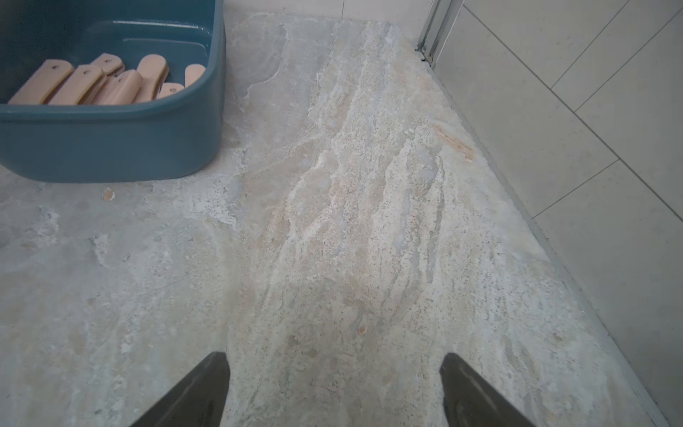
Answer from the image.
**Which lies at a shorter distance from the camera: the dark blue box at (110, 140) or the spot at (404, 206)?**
The dark blue box at (110, 140).

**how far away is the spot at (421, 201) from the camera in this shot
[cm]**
Roughly 21.5 centimetres.

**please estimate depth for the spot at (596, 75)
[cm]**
Roughly 22.4 centimetres.

